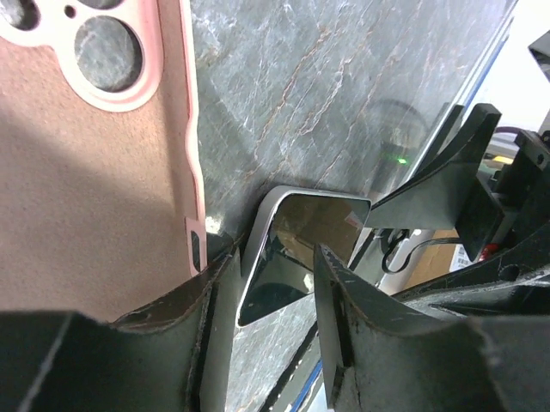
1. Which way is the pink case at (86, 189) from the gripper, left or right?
Left
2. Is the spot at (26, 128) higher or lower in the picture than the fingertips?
Higher
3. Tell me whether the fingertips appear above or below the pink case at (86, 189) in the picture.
Below
